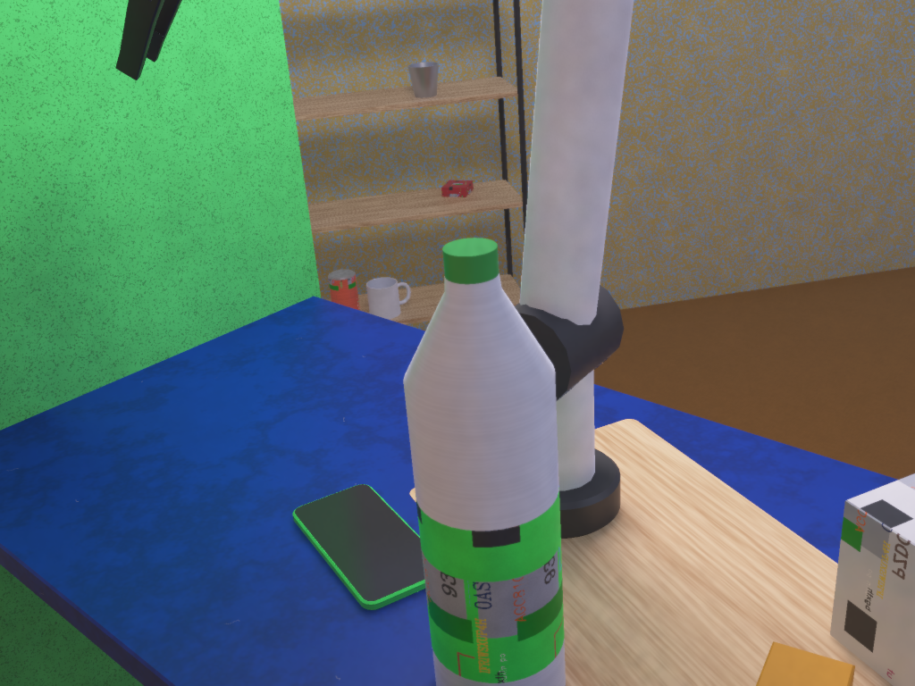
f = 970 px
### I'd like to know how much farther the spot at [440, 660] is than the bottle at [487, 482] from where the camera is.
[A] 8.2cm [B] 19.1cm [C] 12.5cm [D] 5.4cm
A

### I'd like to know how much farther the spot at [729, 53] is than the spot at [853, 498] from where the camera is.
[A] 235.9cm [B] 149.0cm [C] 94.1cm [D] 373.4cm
A

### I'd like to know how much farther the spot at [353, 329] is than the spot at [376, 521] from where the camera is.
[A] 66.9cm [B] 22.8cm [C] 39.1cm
C

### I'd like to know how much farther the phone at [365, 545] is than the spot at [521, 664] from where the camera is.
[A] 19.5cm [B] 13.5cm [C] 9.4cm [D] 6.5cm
A

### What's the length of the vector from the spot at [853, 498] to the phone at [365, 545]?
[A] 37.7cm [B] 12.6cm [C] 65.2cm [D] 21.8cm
A

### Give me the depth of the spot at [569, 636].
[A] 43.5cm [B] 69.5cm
B

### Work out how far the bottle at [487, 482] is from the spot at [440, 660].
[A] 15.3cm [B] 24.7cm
A

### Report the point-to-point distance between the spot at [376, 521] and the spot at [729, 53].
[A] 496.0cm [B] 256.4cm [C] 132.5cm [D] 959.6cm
B

